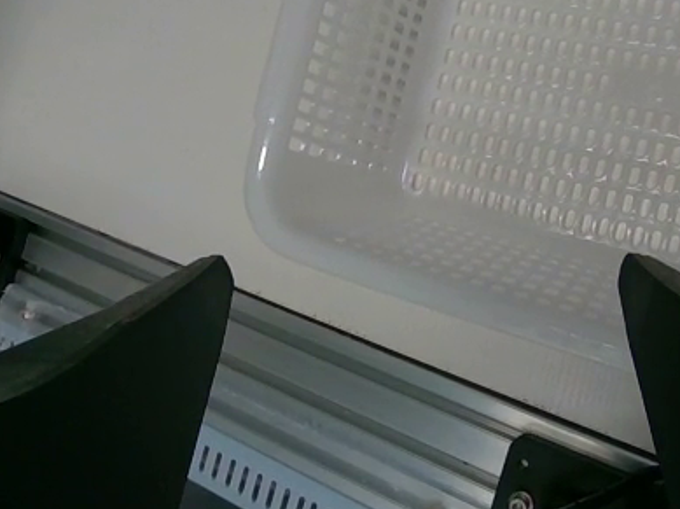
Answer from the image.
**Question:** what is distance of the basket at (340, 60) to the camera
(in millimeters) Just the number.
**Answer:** 367

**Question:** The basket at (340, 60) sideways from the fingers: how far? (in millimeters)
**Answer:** left by 46

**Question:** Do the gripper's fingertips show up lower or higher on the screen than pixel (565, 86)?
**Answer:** lower

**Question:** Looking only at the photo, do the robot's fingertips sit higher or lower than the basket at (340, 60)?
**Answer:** lower

